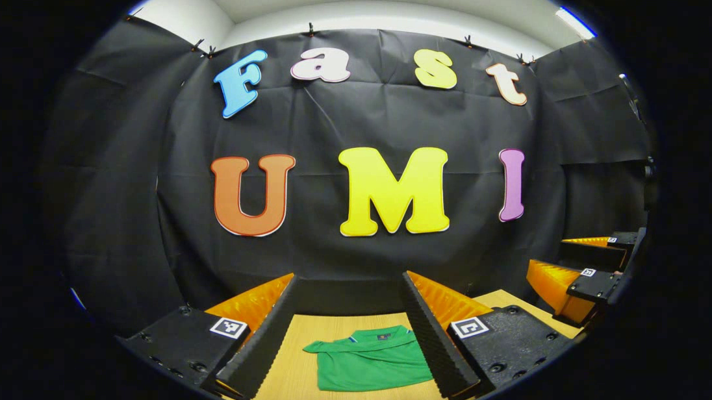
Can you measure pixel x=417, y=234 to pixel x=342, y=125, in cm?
44.3 centimeters
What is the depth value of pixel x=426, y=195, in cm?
59.7 centimeters
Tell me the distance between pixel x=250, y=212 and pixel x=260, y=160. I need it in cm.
18.5 centimeters
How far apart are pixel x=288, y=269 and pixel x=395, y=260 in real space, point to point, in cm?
32.7 centimeters
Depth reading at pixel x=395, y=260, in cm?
58.9 centimeters
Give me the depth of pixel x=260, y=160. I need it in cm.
59.5 centimeters
